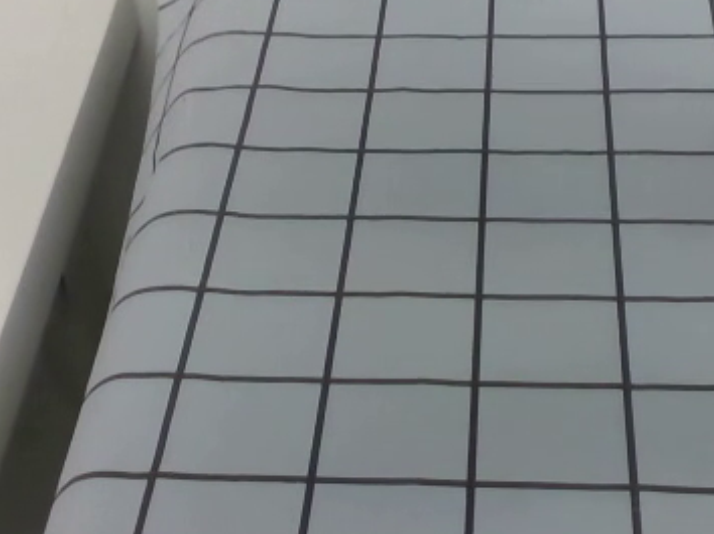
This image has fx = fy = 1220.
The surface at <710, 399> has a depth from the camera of 394 millimetres.
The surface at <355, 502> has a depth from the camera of 376 millimetres.
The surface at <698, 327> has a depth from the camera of 419 millimetres.
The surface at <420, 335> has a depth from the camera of 428 millimetres.
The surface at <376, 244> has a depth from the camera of 467 millimetres.
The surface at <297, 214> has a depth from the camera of 484 millimetres.
